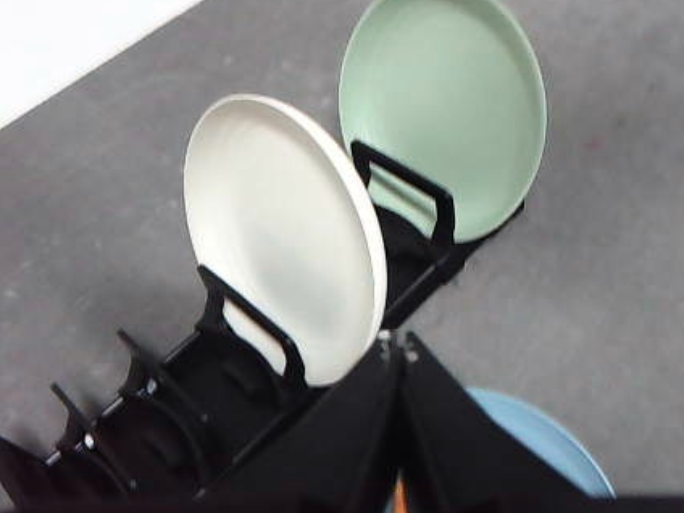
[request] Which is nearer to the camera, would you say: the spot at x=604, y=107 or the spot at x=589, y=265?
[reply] The spot at x=589, y=265.
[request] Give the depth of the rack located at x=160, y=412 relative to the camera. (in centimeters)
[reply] Approx. 52 centimeters.
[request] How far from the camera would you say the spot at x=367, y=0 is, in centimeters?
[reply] Approx. 83 centimeters.
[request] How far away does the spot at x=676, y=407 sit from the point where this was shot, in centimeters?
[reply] Approx. 47 centimeters.
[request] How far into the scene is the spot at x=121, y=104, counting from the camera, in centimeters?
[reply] Approx. 80 centimeters.
